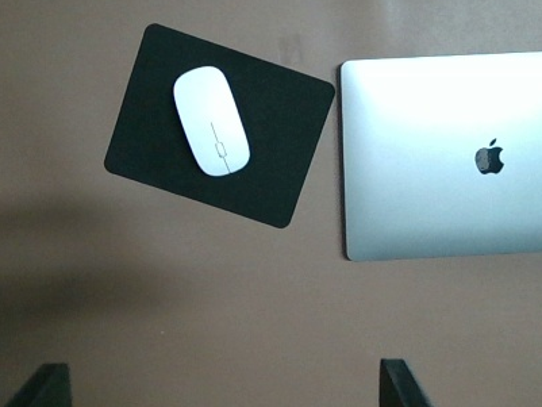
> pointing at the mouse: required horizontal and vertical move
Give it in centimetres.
Left by 4.4 centimetres and up by 9.6 centimetres
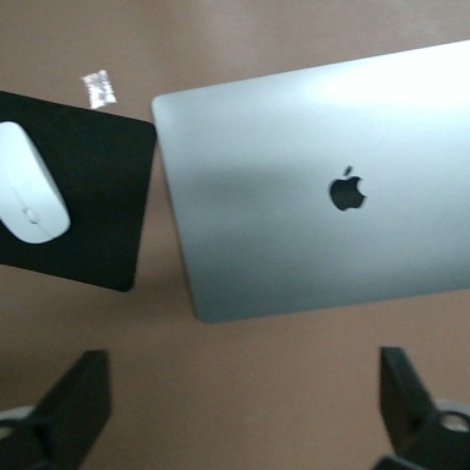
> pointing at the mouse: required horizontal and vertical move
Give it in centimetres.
Left by 22.0 centimetres and up by 4.4 centimetres
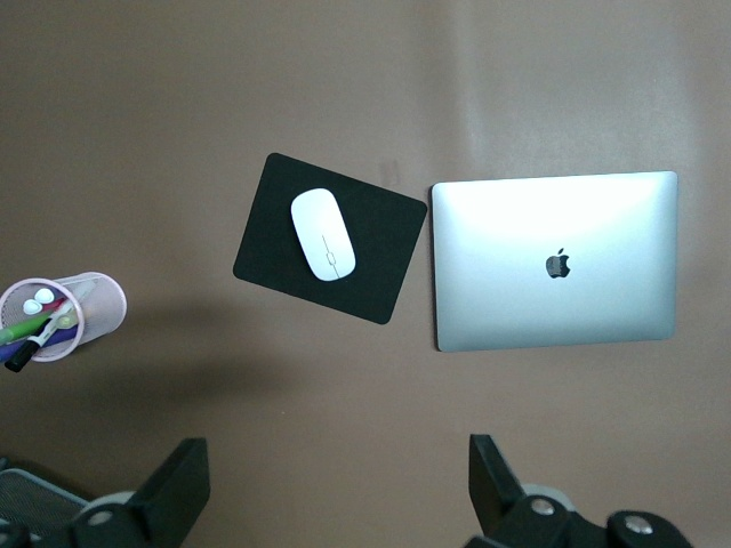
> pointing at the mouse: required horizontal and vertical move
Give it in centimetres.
Left by 5.1 centimetres and up by 9.8 centimetres
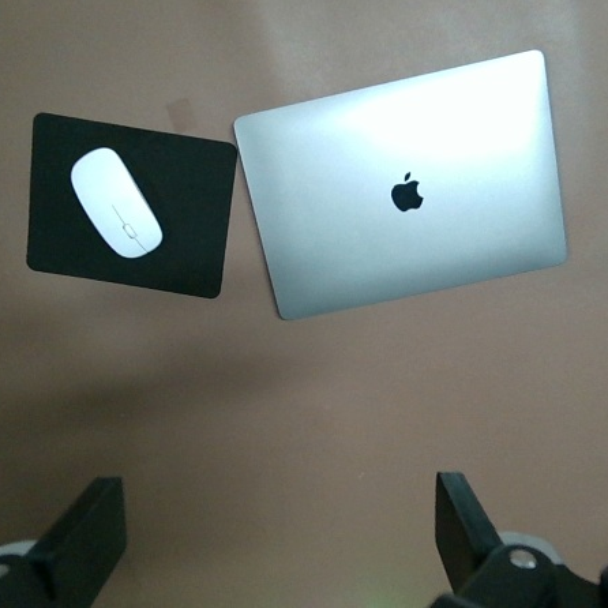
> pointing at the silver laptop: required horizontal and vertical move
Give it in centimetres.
Right by 9.4 centimetres and up by 12.7 centimetres
